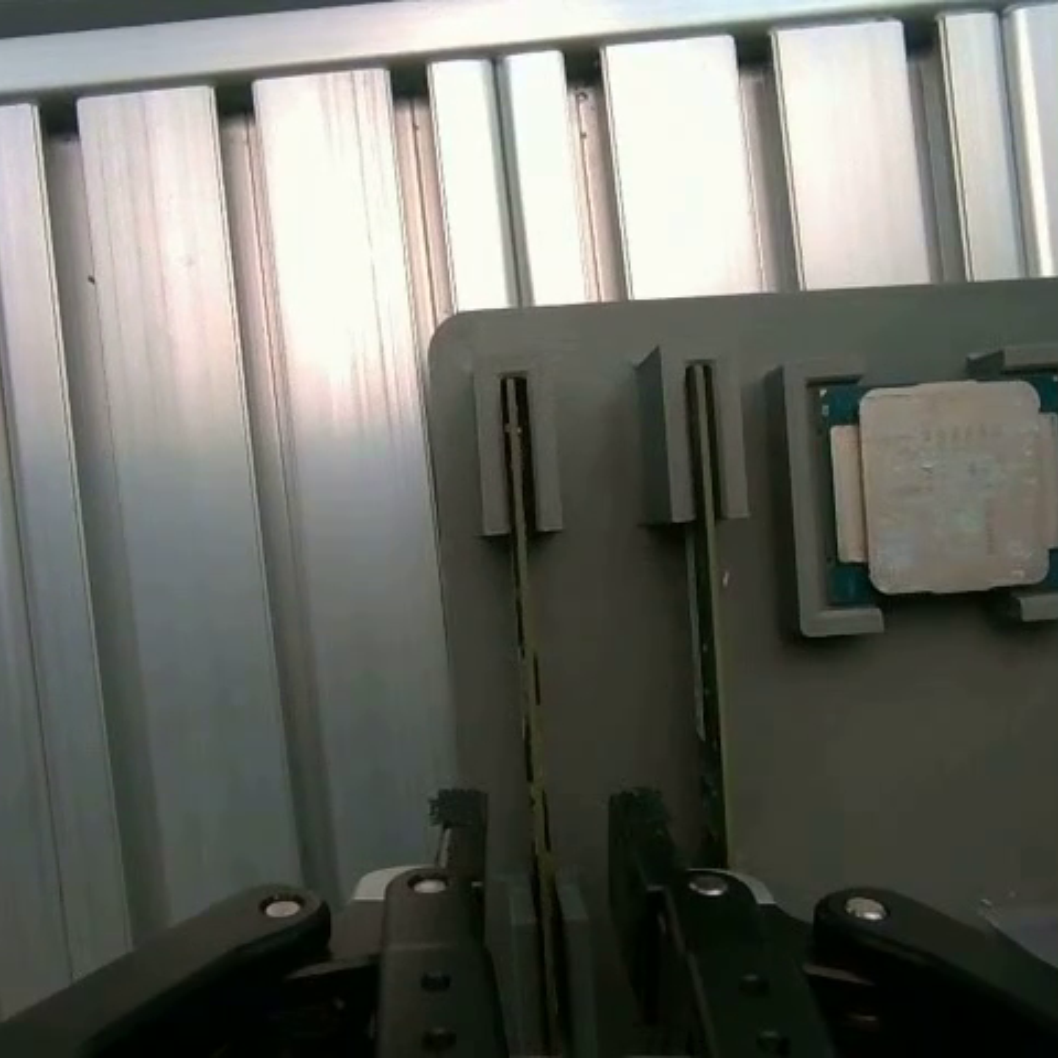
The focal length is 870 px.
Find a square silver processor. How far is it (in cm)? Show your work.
Pixel: (959, 457)
Edges: (957, 382), (966, 591)
Span in the image = √((966 - 957)² + (591 - 382)²) = 209 px
Physical span ≈ 4.3 cm
Distance from the camera = focal length · physical span / span in the image = 870 · 4.3 / 209 = 17.9 cm
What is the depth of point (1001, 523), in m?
0.178
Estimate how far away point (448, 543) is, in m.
0.192
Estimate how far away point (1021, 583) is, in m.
0.179
